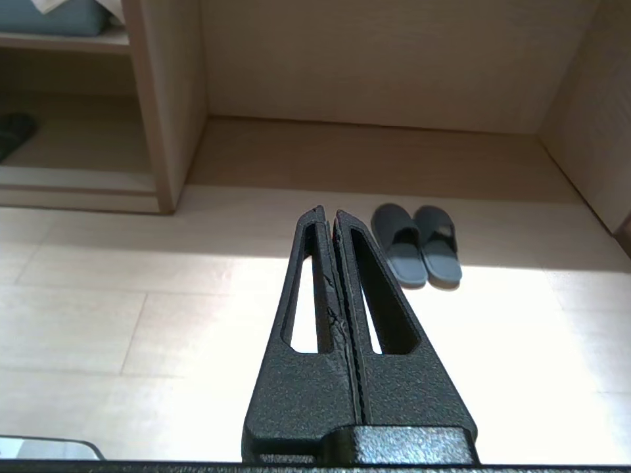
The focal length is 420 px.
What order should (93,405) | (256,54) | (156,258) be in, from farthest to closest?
1. (256,54)
2. (156,258)
3. (93,405)

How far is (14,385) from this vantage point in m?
0.730

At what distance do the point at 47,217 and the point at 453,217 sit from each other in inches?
42.05

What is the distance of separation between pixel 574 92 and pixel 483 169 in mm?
362

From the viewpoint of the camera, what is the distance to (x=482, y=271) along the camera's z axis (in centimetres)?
104.0

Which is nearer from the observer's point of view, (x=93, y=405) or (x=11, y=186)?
(x=93, y=405)

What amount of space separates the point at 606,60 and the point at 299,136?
35.71 inches

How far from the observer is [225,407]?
74.1 cm

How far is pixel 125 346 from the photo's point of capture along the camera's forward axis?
80.9cm

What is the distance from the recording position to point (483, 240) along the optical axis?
1.118 m

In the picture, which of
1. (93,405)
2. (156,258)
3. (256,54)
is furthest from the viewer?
(256,54)

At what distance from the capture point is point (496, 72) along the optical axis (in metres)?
1.380

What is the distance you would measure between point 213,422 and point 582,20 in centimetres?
148.0

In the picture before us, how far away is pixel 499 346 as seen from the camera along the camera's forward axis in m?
0.888

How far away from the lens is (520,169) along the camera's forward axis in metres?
1.374

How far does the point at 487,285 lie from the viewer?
1009 mm

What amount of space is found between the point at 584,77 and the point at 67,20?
138.2 cm

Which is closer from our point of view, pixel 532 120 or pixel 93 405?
pixel 93 405

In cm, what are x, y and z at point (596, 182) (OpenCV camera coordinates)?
(79.7, -15.2, 122.5)

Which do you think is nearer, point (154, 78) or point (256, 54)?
point (154, 78)

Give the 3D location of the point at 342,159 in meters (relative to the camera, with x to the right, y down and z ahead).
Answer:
(0.083, -0.243, 1.335)

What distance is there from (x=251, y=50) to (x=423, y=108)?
606 millimetres

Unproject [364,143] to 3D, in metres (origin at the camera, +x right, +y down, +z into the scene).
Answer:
(0.160, -0.308, 1.409)
